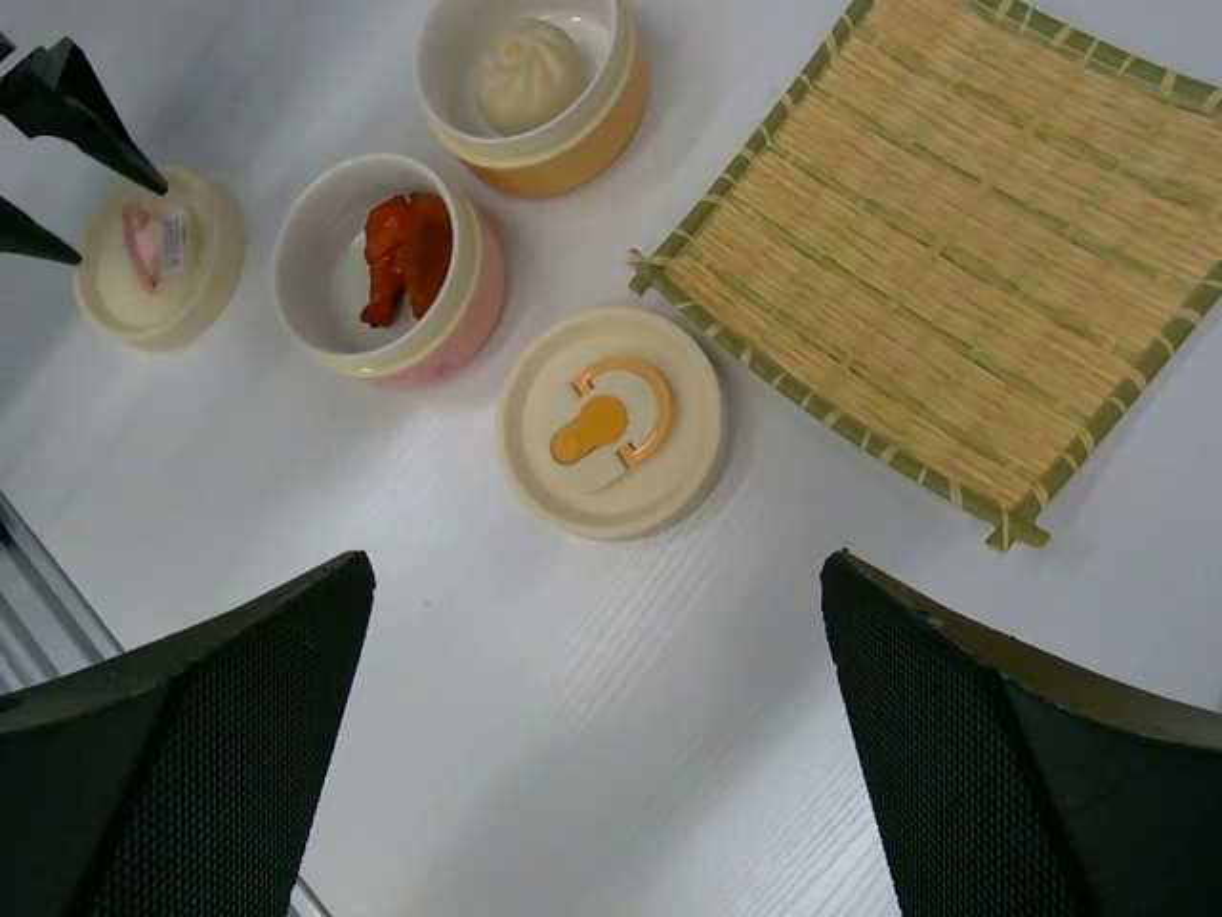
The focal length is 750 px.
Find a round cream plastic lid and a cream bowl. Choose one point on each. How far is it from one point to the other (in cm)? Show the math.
Round cream plastic lid: at (613, 409), depth ≈ 36.4 cm
Cream bowl: at (319, 272), depth ≈ 40.6 cm
Gap across the image ≈ 17.8 cm
Depth gap = 40.6 - 36.4 = 4.2 cm
Distance = √(gap across the image² + depth gap²) = √(17.8² + 4.2²) = 18.3 cm
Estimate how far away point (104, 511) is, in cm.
46.7
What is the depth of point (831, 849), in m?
0.327
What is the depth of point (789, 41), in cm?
38.3
